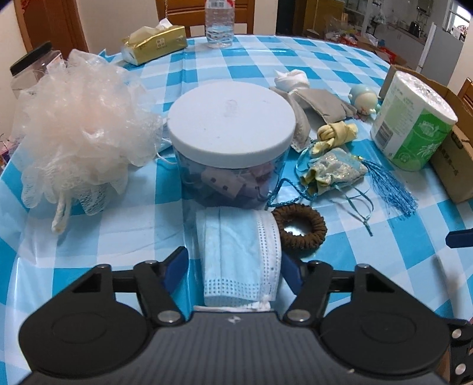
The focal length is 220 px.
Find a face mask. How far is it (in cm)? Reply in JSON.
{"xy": [239, 241], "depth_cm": 13.6}
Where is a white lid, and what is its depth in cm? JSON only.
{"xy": [222, 125], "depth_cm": 14.1}
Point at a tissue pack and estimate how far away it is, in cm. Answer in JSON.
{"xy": [150, 44], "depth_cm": 34.6}
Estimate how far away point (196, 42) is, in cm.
43.8
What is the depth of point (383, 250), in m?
0.16
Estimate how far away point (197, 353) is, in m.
0.04
